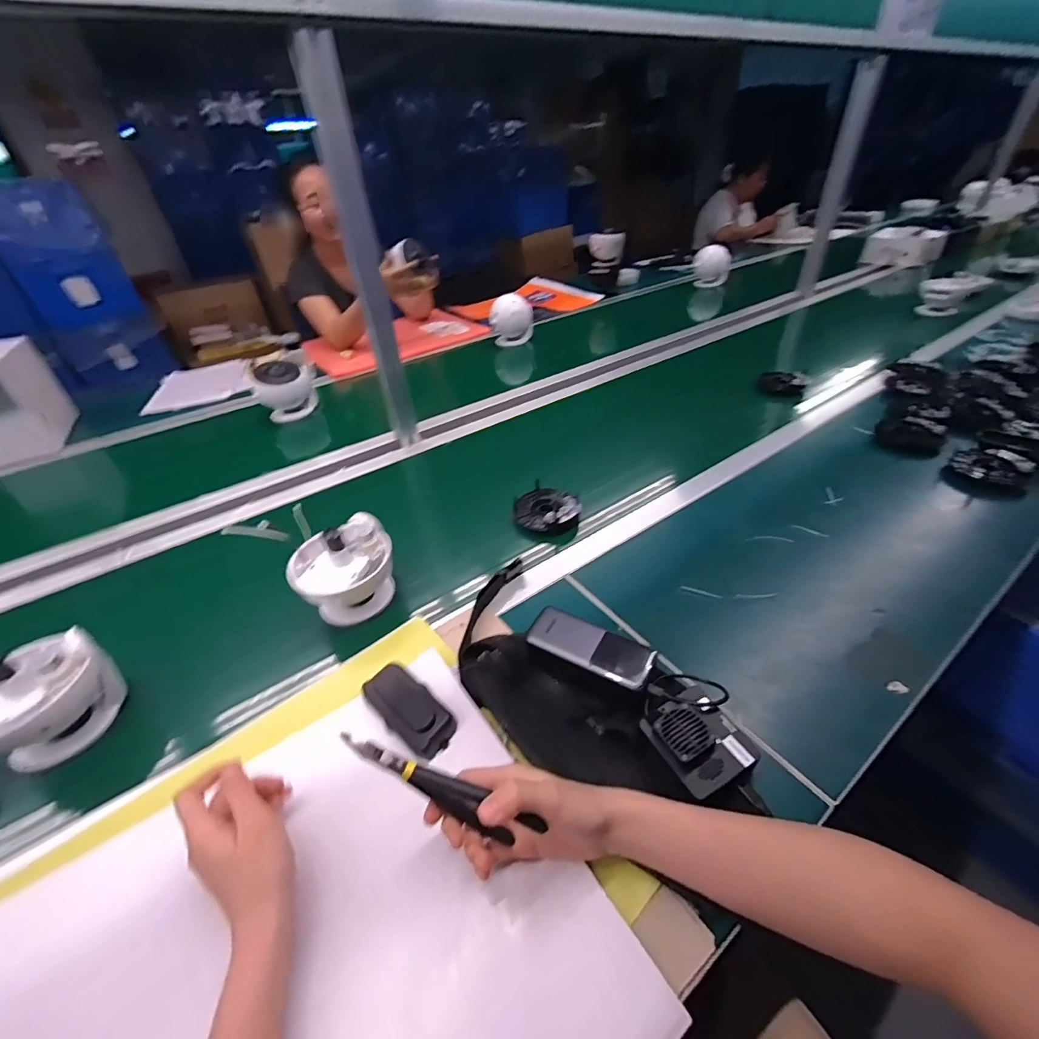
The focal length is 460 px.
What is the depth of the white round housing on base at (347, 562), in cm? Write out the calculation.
Endpoints: (293, 591), (392, 540)
Real size: about 14.0 cm
Size in the image = sqrt((392 - 293)^2 + (591 - 540)^2) = 111 px
Distance = focal length * real size / size in the image = 460 * 14.0 / 111 = 58.0 cm
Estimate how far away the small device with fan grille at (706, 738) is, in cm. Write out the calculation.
Endpoints: (651, 683), (721, 790)
Real size: about 11.2 cm
Size in the image = sqrt((721 - 651)^2 + (790 - 683)^2) = 128 px
Distance = focal length * real size / size in the image = 460 * 11.2 / 128 = 40.2 cm
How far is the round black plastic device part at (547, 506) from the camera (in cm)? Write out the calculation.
Endpoints: (512, 509), (581, 509)
Real size: about 10.8 cm
Size in the image = 581 - 512 = 69 px
Distance = focal length * real size / size in the image = 460 * 10.8 / 69 = 72.0 cm
